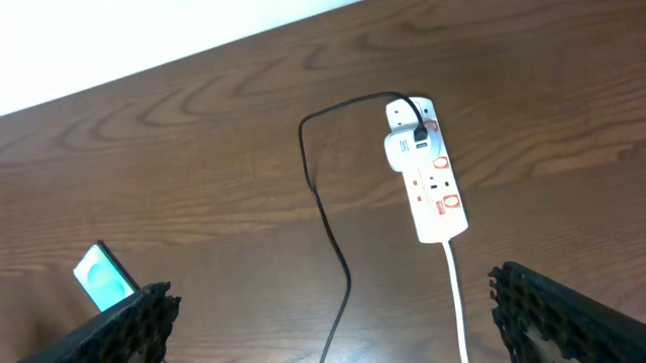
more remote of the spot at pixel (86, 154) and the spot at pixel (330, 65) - the spot at pixel (86, 154)
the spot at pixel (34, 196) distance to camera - 63.8 centimetres
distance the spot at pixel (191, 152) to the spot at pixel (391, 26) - 39.9 centimetres
